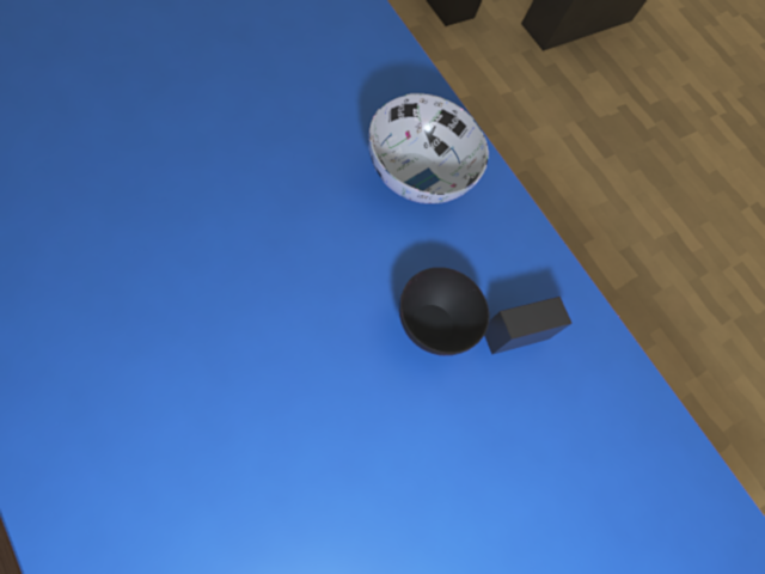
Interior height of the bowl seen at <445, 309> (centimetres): 4.1 cm
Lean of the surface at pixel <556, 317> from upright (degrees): 90 degrees
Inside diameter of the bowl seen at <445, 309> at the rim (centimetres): 8.6 cm
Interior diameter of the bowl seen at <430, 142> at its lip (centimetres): 12.8 cm
